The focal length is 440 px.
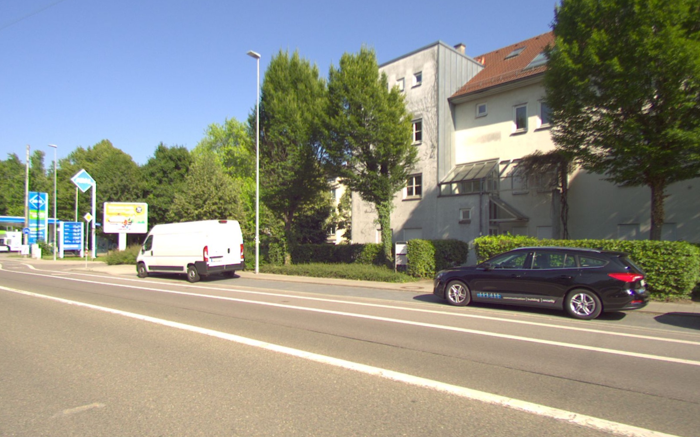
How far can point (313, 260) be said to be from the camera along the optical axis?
23.2m

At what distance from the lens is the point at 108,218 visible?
40.4 meters

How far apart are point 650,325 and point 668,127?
5455mm

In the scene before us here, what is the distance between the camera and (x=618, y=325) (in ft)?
28.3

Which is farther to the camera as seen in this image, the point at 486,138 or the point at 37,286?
the point at 486,138

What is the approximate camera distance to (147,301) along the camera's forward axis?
35.9 ft

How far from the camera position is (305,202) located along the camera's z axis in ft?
73.8

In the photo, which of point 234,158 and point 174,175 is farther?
point 234,158

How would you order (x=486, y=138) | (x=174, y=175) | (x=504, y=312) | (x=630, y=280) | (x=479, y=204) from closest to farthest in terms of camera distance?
1. (x=630, y=280)
2. (x=504, y=312)
3. (x=479, y=204)
4. (x=486, y=138)
5. (x=174, y=175)

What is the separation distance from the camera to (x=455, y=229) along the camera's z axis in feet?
69.3

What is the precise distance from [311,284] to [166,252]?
6.97 m

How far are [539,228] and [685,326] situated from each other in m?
11.7

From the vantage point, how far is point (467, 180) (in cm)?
2096

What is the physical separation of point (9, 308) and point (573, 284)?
12331 mm

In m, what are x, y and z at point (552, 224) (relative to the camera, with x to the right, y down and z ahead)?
(8.80, 0.26, 19.53)

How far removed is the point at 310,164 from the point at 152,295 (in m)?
9.46

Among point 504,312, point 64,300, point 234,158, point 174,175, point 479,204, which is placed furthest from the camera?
point 234,158

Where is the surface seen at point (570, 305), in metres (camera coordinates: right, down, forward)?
(4.56, 1.75, 9.26)

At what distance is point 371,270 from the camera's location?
58.4 ft

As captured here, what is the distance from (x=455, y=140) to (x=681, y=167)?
12029 mm

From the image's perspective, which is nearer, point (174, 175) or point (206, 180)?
point (206, 180)

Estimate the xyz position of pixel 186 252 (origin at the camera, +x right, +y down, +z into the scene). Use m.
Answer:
(-6.77, 1.38, 17.66)

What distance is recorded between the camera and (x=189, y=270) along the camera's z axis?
17.5 meters
